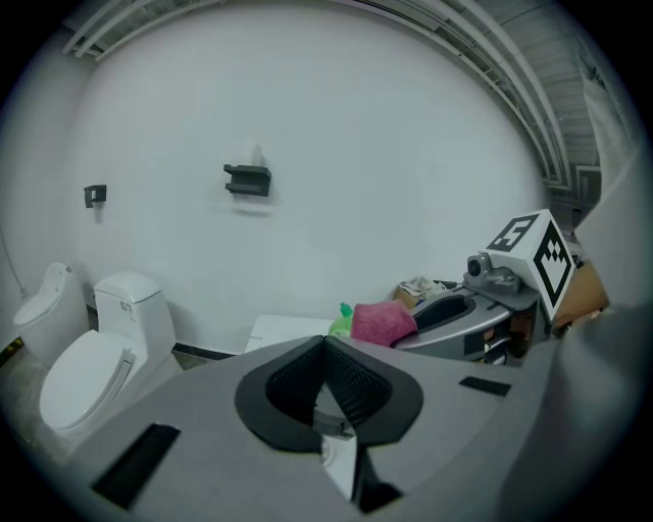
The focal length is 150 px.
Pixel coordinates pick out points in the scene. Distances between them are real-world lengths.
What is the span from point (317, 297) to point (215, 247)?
54.3cm

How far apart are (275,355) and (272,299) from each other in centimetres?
69.9

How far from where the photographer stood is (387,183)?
0.65 metres

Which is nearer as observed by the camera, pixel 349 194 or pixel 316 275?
pixel 349 194

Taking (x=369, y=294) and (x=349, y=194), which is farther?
(x=369, y=294)

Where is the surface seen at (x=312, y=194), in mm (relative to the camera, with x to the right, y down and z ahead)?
(-55, -286, 620)

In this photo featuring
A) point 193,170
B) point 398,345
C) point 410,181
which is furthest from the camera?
point 410,181

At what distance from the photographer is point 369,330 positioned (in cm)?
12.7

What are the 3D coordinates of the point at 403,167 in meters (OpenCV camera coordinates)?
(0.381, -0.460, 0.638)

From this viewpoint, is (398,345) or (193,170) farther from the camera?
(193,170)

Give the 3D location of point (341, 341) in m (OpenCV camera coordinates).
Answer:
(0.011, 0.055, 0.100)

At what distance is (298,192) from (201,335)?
38.50 inches

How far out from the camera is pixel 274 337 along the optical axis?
54.4cm

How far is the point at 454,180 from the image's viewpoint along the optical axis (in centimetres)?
70.1

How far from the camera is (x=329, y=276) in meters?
0.74

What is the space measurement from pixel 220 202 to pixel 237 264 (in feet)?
0.94

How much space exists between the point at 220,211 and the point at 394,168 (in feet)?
2.68

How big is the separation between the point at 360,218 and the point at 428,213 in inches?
15.98

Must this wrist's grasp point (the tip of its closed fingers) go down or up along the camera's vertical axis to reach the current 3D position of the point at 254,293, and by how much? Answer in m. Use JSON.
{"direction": "down", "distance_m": 0.101}

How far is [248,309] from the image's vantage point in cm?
72.3

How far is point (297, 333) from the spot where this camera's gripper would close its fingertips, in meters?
0.55

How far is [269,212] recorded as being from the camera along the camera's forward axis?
61.5cm

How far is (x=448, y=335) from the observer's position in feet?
0.30

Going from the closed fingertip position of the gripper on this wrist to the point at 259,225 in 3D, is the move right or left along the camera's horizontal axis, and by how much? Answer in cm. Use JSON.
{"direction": "left", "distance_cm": 29.2}

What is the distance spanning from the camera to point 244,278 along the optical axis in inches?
26.61

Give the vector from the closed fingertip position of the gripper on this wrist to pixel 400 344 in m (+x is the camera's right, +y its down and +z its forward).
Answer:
(0.055, 0.017, 0.004)

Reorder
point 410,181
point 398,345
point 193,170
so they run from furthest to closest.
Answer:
point 410,181 > point 193,170 > point 398,345
